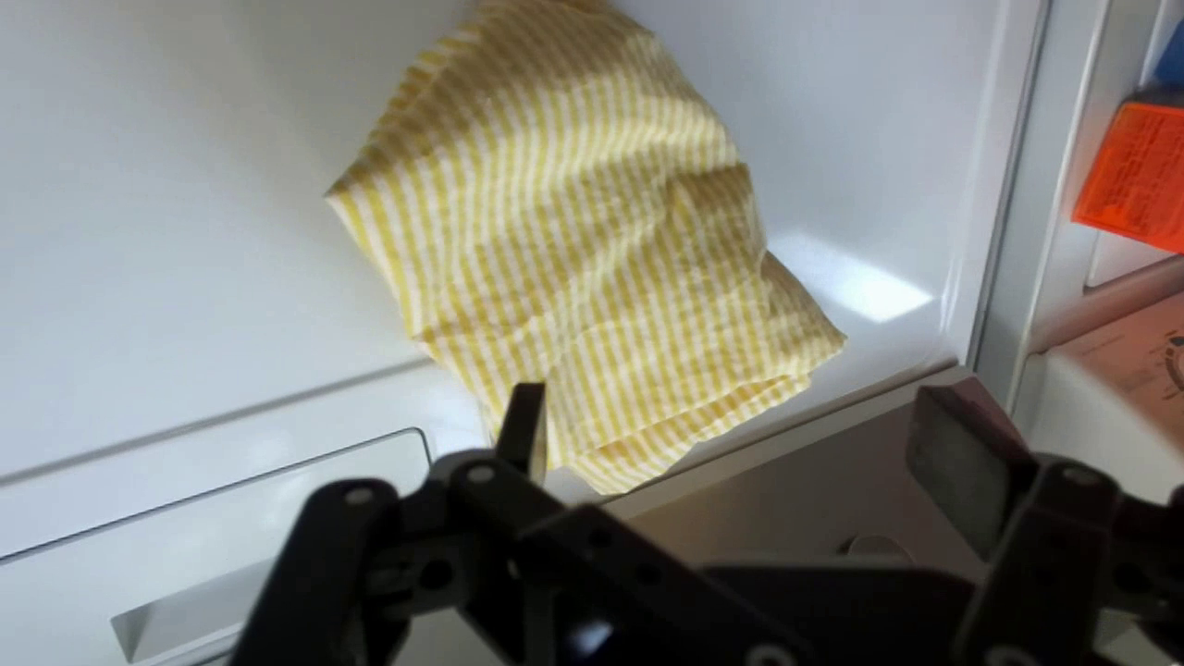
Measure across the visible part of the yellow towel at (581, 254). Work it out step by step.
Physical span ≈ 22.8 cm
Edge pixels: (449, 36), (694, 442)
Span in the image = sqrt((694 - 449)^2 + (442 - 36)^2) = 474 px
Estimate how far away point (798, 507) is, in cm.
47.0
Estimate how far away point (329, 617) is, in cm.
8.3
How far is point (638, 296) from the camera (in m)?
0.32
